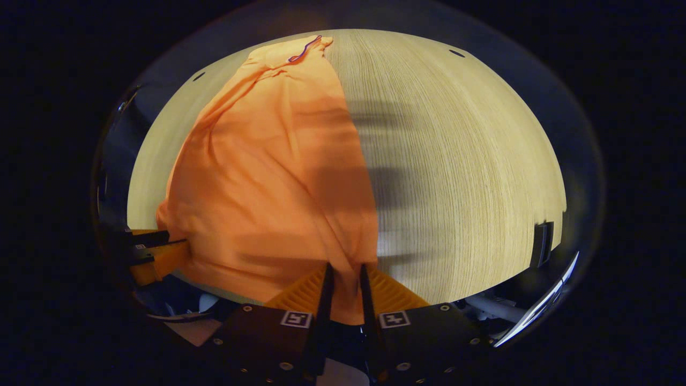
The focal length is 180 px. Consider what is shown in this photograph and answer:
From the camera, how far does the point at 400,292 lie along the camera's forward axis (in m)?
0.09

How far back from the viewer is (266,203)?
0.15 m

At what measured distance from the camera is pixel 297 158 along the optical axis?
0.16 metres

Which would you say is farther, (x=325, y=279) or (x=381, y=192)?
(x=381, y=192)

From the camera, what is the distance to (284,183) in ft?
0.51

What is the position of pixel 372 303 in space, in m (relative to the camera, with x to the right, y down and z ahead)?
(0.017, 0.070, 0.083)

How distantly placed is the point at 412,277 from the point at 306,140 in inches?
7.59

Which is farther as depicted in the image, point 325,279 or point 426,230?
point 426,230

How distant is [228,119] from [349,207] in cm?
21.3

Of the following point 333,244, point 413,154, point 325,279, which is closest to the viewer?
point 325,279

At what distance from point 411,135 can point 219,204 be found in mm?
231

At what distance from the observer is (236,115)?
17.5cm

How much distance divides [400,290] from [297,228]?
0.343ft

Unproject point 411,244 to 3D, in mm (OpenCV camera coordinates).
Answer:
(66, 51, 153)

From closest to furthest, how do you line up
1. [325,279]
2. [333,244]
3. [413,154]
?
1. [325,279]
2. [333,244]
3. [413,154]

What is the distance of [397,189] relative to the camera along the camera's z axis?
16.2 cm

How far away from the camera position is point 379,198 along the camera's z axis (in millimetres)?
160

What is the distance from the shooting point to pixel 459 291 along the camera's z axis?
0.461 ft

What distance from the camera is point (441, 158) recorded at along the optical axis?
0.17 metres

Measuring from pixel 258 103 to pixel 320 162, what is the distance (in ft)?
0.46

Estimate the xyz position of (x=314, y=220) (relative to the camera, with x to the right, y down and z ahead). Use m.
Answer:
(-0.026, 0.023, 0.151)

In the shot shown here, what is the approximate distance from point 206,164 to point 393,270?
0.26 meters
